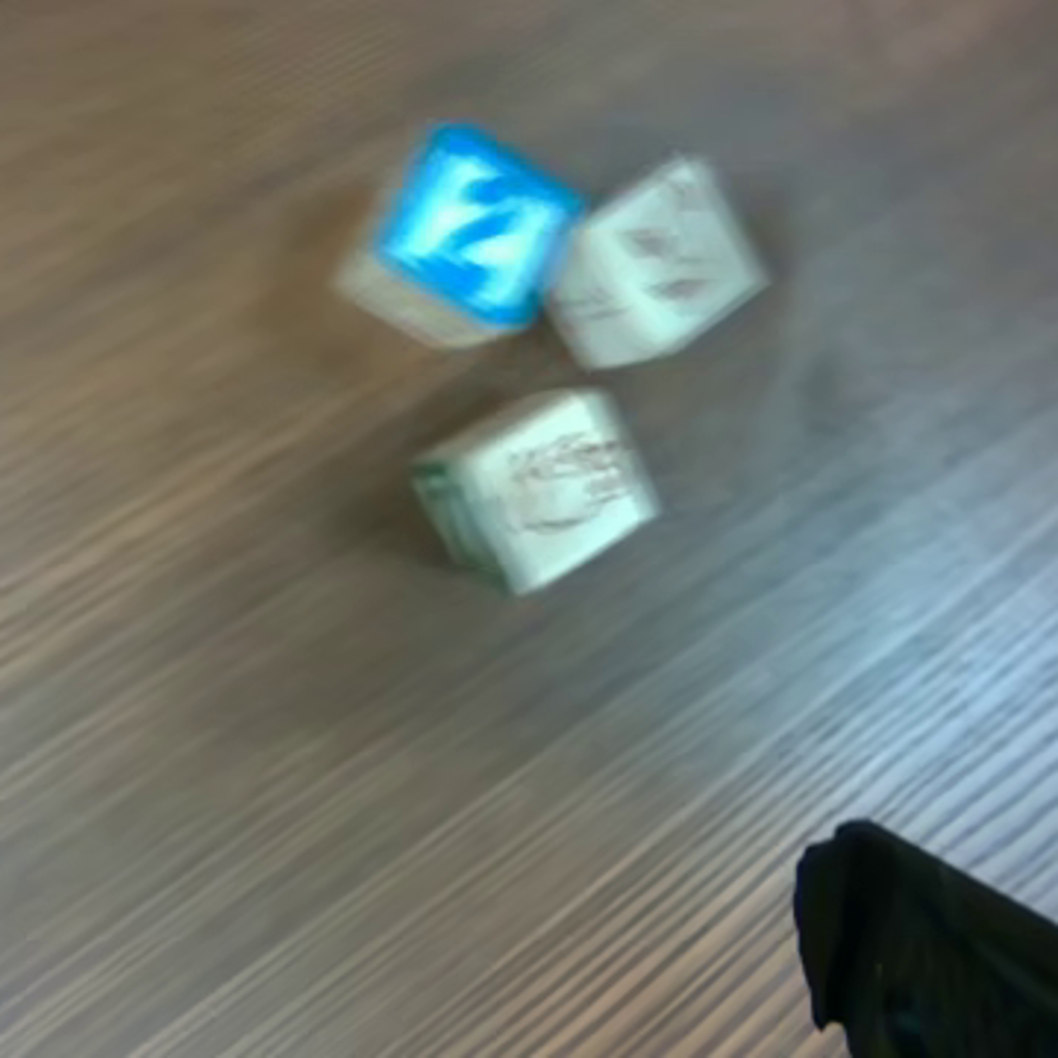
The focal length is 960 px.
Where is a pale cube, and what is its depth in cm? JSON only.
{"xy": [656, 265], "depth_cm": 18.5}
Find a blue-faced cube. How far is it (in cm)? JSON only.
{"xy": [471, 227], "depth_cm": 17.4}
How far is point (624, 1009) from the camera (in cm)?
22.9
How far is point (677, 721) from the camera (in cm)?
22.8
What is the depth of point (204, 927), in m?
0.200
